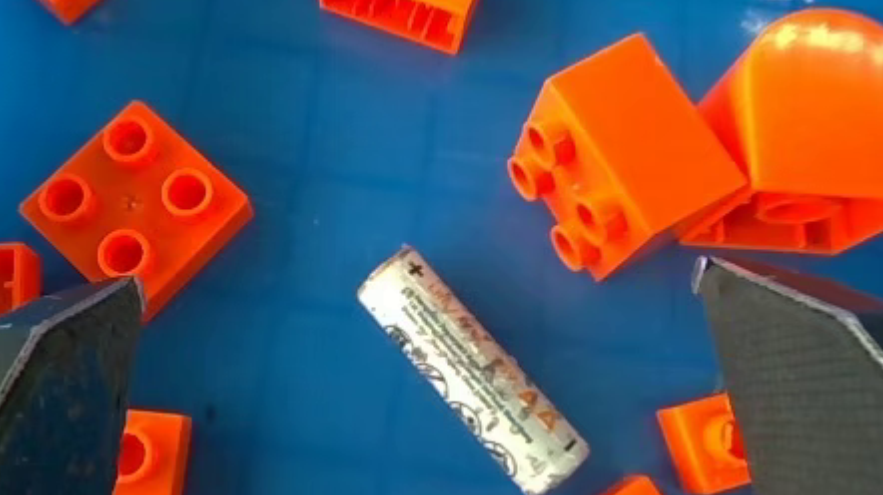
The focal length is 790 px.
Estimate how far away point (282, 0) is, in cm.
16.5
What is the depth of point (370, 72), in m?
0.160
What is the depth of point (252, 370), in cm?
14.3
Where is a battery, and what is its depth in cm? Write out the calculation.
Position in the image: (536, 446)
Endpoints: (380, 268), (564, 479)
Size in pixels = √((564 - 380)² + (479 - 268)²) = 280 px
Actual size ≈ 4.6 cm
Depth = focal length · actual size / size in pixels = 790 · 4.6 / 280 = 13.0 cm
